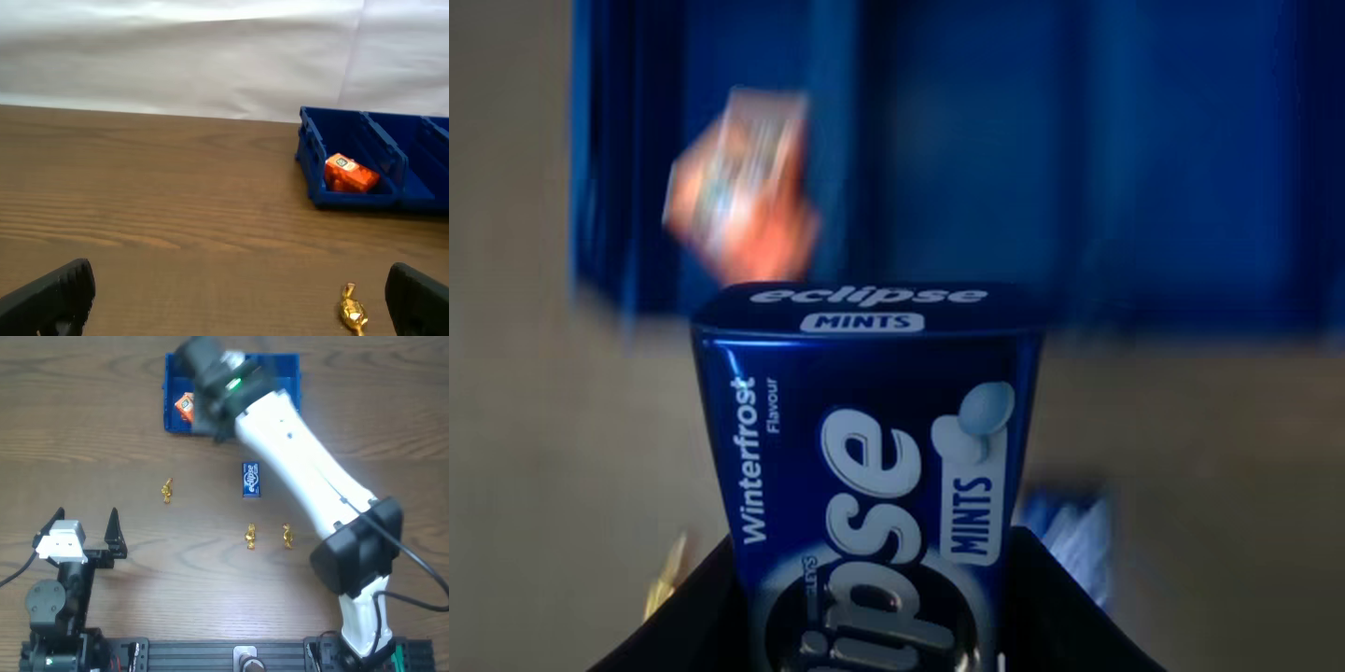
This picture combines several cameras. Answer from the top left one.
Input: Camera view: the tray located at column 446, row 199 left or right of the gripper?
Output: right
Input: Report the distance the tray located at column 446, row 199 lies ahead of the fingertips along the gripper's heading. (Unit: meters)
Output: 0.26 m
